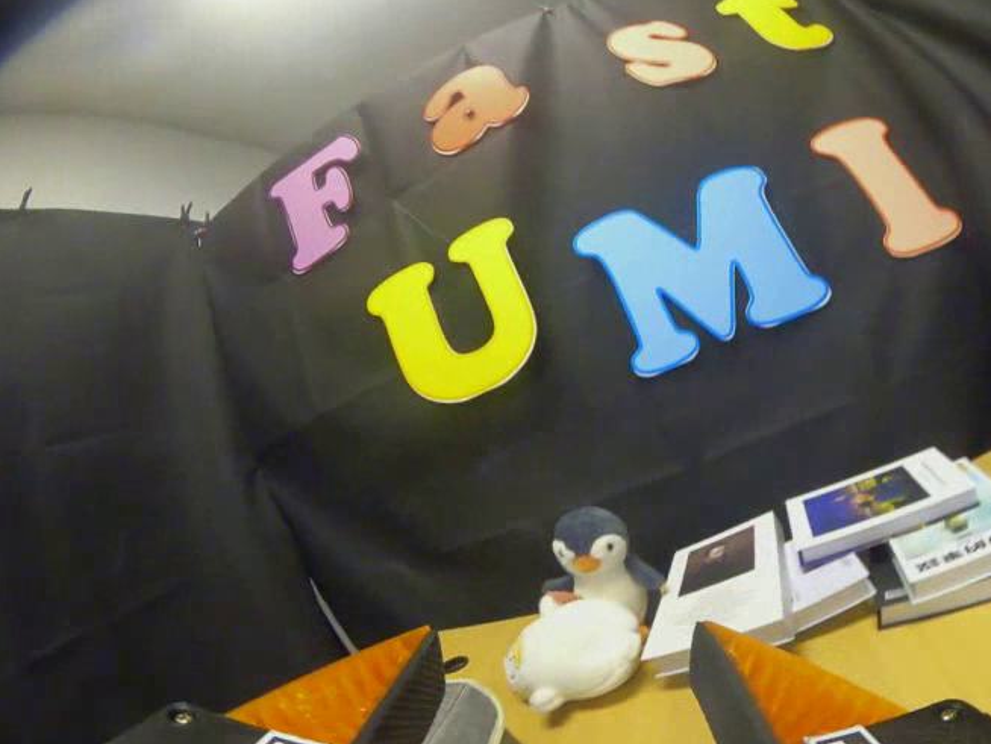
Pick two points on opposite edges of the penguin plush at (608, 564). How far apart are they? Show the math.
True size ~ 14.0 cm
Endpoints: (557, 556), (658, 573)
Size in the image = sqrt((658 - 557)**2 + (573 - 556)**2) = 102 px
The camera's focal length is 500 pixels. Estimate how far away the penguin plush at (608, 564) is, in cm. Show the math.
Depth = focal length * true size / size in the image = 500 * 14.0 / 102 = 68.6 cm
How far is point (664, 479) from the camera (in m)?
0.825
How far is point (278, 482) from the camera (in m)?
1.071
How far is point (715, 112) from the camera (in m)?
0.675
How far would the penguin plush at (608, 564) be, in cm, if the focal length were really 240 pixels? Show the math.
Depth = focal length * true size / size in the image = 240 * 14.0 / 102 = 32.9 cm
